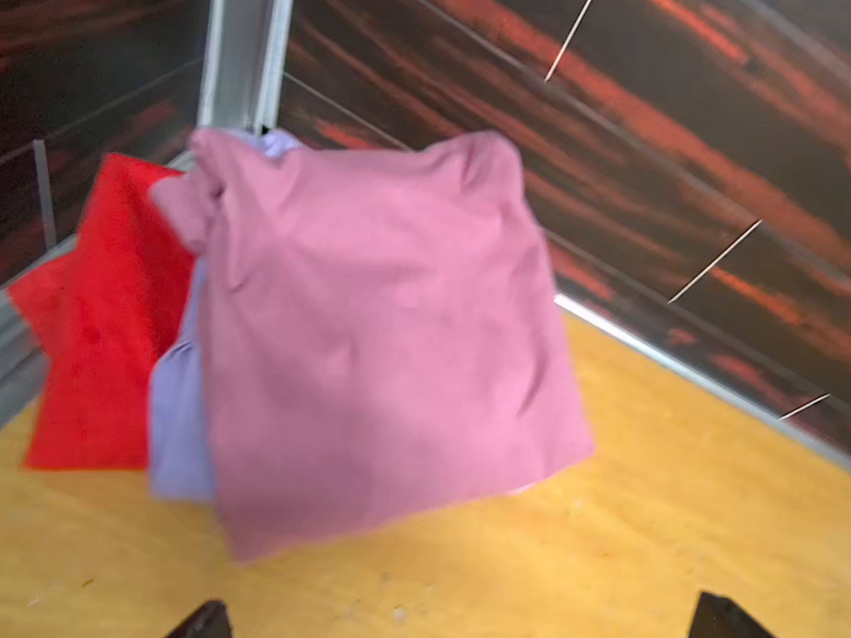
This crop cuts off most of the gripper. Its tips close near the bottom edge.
Tool tip moves 20 cm along its heading. Still short of the lavender t-shirt seen at (175, 422) afterwards? Yes or no? -> No.
25 cm forward along the gripper axis — would that still leave it short of the red t-shirt seen at (97, 319)? Yes or no? -> No.
The gripper needs to line up with the red t-shirt seen at (97, 319); what side-to-side move does that take? Reply in plain English. -> For the red t-shirt seen at (97, 319): 16.3 cm to the left.
